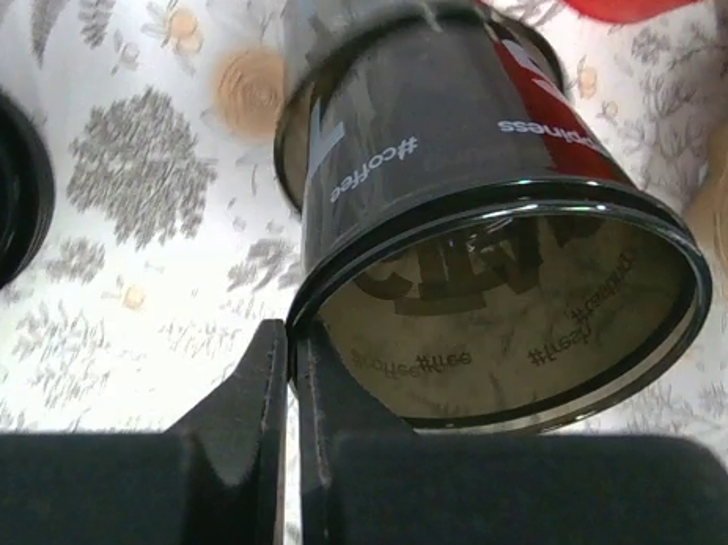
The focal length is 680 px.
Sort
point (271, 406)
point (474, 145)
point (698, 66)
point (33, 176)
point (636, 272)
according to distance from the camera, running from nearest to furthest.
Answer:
point (271, 406)
point (474, 145)
point (636, 272)
point (33, 176)
point (698, 66)

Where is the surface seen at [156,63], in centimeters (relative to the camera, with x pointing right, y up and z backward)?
(-8.6, 8.6, -26.8)

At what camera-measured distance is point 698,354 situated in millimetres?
376

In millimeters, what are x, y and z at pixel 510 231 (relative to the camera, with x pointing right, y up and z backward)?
(35, 10, -169)

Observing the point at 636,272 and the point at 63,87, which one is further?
the point at 63,87

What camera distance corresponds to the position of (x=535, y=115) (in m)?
0.14

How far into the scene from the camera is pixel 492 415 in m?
0.17

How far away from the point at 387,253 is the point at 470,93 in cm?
4.5

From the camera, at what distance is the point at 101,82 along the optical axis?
0.26 metres

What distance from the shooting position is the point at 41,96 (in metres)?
0.26

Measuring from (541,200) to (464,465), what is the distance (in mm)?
91

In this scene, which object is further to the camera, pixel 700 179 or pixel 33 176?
pixel 700 179

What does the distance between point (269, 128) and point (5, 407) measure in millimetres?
159

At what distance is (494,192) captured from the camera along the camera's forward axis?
119mm

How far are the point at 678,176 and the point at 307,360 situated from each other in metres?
0.30

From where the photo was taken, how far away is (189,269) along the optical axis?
0.28m

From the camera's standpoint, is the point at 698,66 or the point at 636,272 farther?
the point at 698,66

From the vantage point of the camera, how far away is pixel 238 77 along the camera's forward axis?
279 mm

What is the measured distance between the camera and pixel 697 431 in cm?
38.2

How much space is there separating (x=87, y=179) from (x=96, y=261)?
1.32 inches

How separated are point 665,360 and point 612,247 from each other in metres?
0.03

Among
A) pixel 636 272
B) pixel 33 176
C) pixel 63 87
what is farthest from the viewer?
pixel 63 87

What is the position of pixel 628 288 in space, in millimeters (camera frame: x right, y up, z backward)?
(59, -3, -157)
